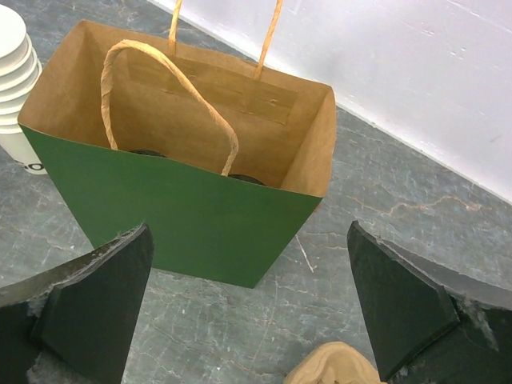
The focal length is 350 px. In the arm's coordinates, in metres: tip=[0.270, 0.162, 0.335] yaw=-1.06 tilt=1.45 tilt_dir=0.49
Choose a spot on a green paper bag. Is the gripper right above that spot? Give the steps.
Green paper bag: at (180, 207)
Where the gripper would land: (204, 346)
Gap right in the image ≈ -0.038 m
Gap up in the image ≈ 0.077 m
Image right, in the arm's axes = (cos(yaw), sin(yaw)) = (cos(-1.06), sin(-1.06)) = (0.489, -0.872)
Image up, in the arm's axes = (-sin(yaw), cos(yaw)) = (0.872, 0.489)
Move = gap right × image right + gap up × image up = -0.038 × (0.489, -0.872) + 0.077 × (0.872, 0.489) = (0.049, 0.071) m
Target = tip + move = (0.270, 0.162) + (0.049, 0.071) = (0.319, 0.233) m
Distance to move = √(0.049² + 0.071²) = 0.086 m
Lined up (within 0.02 m)? 0.086 ≥ 0.02, so no
